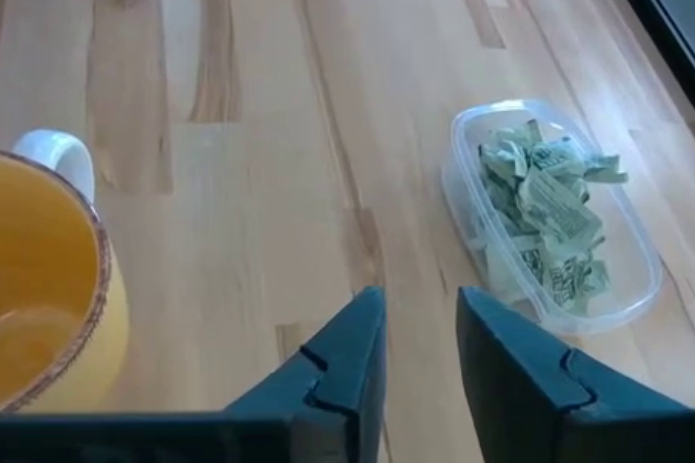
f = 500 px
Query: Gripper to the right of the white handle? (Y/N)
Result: Y
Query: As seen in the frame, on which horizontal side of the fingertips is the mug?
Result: left
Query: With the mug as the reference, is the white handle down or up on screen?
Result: up
